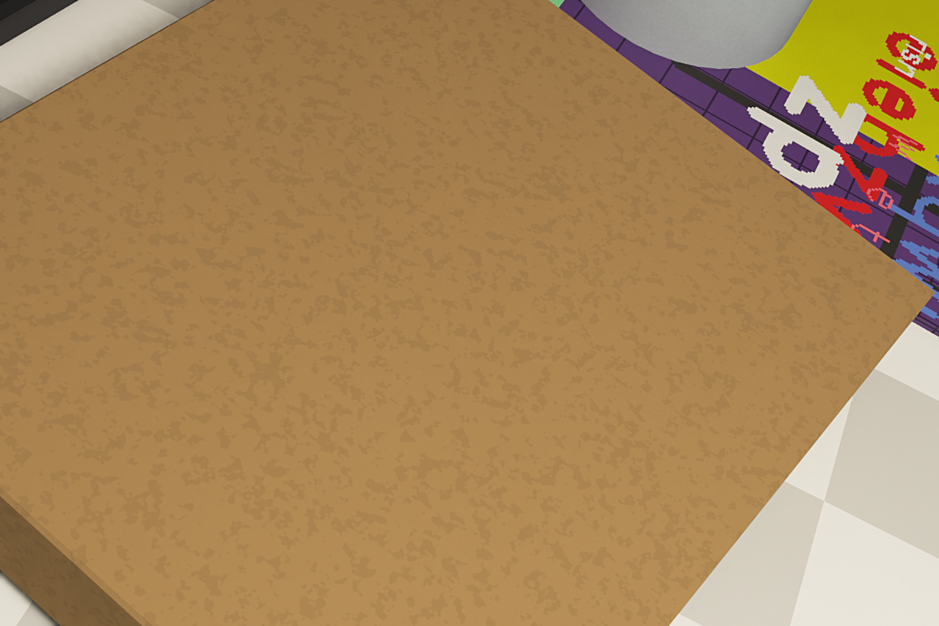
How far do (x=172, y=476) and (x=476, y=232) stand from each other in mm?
88

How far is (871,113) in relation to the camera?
1.416 ft

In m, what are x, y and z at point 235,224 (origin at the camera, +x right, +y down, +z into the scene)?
(-0.045, -0.017, 0.313)

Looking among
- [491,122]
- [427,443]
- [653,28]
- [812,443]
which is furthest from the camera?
[653,28]

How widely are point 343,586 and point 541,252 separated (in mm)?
91

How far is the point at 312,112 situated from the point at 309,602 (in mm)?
113

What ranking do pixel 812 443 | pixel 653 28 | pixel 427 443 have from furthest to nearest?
1. pixel 653 28
2. pixel 812 443
3. pixel 427 443

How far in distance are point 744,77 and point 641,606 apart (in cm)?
18.3

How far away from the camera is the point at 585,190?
347 mm

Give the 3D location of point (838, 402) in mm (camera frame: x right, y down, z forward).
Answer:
(75, 18, 332)

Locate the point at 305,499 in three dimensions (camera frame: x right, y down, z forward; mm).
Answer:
(-28, 32, 281)

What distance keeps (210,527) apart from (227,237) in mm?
64

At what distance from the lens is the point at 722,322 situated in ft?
1.101

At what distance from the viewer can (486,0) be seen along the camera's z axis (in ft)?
1.233

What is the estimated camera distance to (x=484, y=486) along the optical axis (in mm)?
293

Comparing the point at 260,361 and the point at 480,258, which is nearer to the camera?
the point at 260,361

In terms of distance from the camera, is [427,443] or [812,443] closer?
[427,443]

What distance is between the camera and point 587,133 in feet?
1.176

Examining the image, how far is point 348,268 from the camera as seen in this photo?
12.40 inches

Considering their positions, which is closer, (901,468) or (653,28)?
(901,468)

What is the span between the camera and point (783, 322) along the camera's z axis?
0.341m

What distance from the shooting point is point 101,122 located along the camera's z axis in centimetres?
31.9

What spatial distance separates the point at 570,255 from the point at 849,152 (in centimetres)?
11.8
